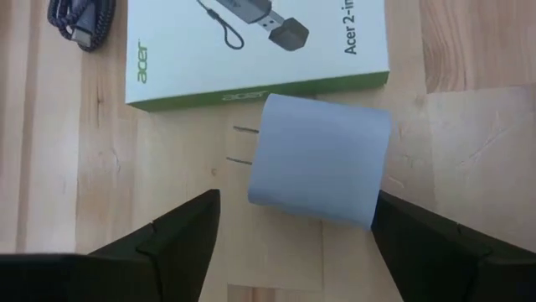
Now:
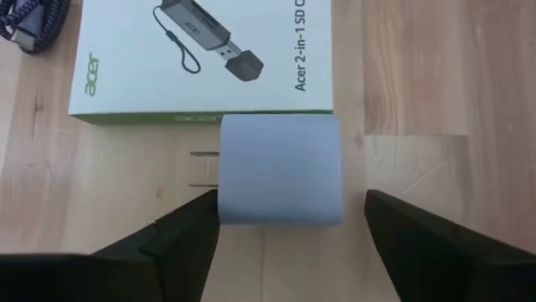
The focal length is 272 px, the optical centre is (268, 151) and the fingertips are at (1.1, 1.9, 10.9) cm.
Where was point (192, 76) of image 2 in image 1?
[236, 53]
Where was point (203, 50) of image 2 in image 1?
[245, 24]
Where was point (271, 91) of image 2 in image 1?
[319, 57]
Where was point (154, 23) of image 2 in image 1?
[195, 3]
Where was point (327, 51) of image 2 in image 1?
[379, 6]
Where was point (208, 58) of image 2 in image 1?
[251, 31]
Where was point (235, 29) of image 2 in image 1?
out of view
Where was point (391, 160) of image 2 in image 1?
[459, 120]
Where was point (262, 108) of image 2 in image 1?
[310, 77]
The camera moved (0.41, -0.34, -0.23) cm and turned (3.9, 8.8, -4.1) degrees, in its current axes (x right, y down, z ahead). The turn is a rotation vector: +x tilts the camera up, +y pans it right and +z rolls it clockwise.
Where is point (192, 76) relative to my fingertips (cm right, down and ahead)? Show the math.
Same point in image 1: (236, 53)
Lens distortion: small
Without the rotation = (236, 53) rotated by (-3.9, -8.8, 4.1) degrees = (200, 68)
Shift in x = 200 - 192 = 8 px, too small to triangulate
Depth: about 11.2 cm
Right of the camera = (x - centre x) * depth / focal length = (192 - 268) * 11.2 / 272 = -3.1 cm
Down from the camera = (y - centre y) * depth / focal length = (76 - 151) * 11.2 / 272 = -3.1 cm
From the fingertips = (right, down, depth) - fingertips = (-3.1, -3.1, 11.2) - (1.1, 1.9, 10.9) = (-4.2, -5.0, 0.3) cm
Between the fingers? no
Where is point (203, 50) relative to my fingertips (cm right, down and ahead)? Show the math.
Same point in image 1: (245, 24)
Lens distortion: small
Without the rotation = (245, 24) rotated by (-3.9, -8.8, 4.1) degrees = (212, 41)
Shift in x = 212 - 203 = 9 px, too small to triangulate
Depth: about 11.4 cm
Right of the camera = (x - centre x) * depth / focal length = (203 - 268) * 11.4 / 272 = -2.7 cm
Down from the camera = (y - centre y) * depth / focal length = (50 - 151) * 11.4 / 272 = -4.2 cm
From the fingertips = (right, down, depth) - fingertips = (-2.7, -4.2, 11.4) - (1.1, 1.9, 10.9) = (-3.8, -6.1, 0.5) cm
Between the fingers? no
